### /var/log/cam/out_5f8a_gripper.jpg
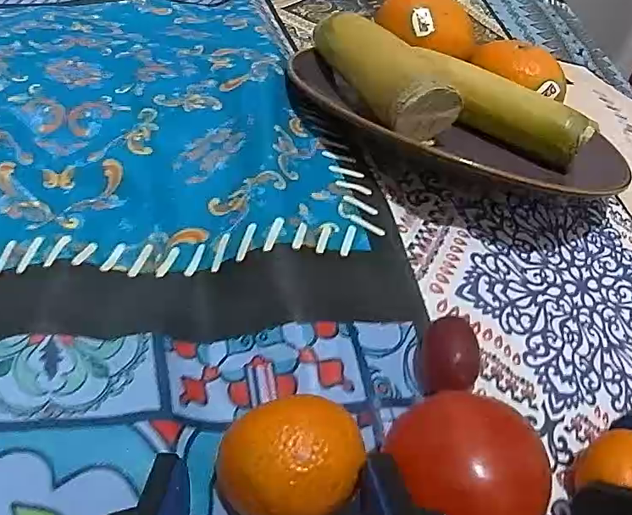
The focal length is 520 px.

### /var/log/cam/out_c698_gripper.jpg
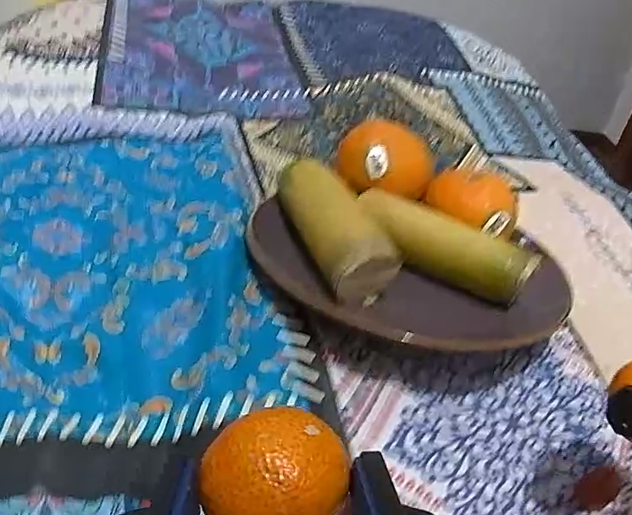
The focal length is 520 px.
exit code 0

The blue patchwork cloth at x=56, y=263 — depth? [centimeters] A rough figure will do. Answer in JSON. {"value_cm": 25}
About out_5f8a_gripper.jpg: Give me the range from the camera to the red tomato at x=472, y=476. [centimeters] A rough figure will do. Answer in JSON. {"value_cm": 11}
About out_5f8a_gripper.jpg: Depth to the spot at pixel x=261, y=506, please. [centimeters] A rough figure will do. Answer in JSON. {"value_cm": 11}
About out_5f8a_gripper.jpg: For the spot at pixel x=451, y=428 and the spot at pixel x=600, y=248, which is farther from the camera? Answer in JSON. {"value": "spot at pixel x=600, y=248"}
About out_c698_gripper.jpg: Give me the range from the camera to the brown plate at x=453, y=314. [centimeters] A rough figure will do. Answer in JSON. {"value_cm": 27}
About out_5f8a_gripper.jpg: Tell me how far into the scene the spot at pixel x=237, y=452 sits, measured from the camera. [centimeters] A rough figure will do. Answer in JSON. {"value_cm": 11}
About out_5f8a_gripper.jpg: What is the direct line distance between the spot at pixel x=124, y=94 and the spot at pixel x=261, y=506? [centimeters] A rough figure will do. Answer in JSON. {"value_cm": 19}
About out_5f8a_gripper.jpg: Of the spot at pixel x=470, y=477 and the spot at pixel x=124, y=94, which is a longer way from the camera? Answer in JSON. {"value": "spot at pixel x=124, y=94"}
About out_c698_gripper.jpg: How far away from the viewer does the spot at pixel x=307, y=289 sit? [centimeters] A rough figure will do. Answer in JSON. {"value_cm": 25}
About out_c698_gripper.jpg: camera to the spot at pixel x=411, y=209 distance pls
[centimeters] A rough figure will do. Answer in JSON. {"value_cm": 30}
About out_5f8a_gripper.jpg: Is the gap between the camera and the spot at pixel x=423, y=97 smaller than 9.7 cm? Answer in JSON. {"value": false}
